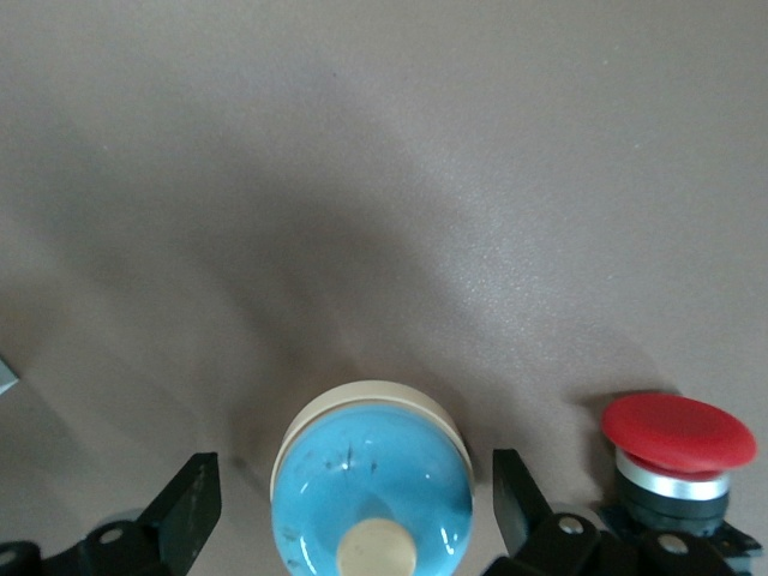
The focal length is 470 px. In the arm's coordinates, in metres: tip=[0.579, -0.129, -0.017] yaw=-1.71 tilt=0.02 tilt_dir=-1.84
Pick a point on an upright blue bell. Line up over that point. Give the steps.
Upright blue bell: at (371, 479)
Going straight down, the gripper lands at: (356, 458)
Offset right in the picture ≈ 0.006 m
Offset up in the picture ≈ 0.016 m (as if seen from straight overhead; perspective puts the point's pixel below the landing spot)
Picture right, in the arm's axes = (cos(yaw), sin(yaw)) = (cos(-1.71), sin(-1.71)) = (-0.139, -0.990)
Picture up, in the arm's axes = (-sin(yaw), cos(yaw)) = (0.990, -0.139)
Move = offset right × picture right + offset up × picture up = 0.006 × (-0.139, -0.990) + 0.016 × (0.990, -0.139) = (0.015, -0.008) m
Target = tip + move = (0.579, -0.129) + (0.015, -0.008) = (0.594, -0.137) m
Distance to move = √(0.015² + (-0.008)²) = 0.017 m
Lined up before moving (within 0.02 m)? 0.017 < 0.02, so yes
